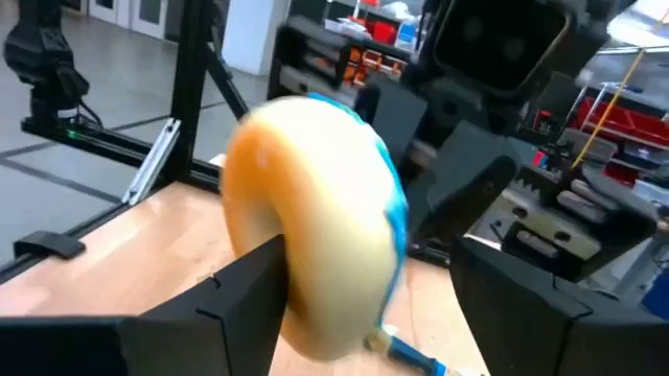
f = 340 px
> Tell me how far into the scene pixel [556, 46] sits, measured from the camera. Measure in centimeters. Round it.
Around 13 cm.
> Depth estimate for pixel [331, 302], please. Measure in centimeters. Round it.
Around 9 cm.
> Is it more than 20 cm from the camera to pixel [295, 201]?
No.
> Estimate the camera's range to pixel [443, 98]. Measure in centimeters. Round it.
Around 16 cm.
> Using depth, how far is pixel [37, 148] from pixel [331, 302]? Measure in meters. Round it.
Around 2.80 m.
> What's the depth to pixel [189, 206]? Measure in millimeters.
Around 526 mm.
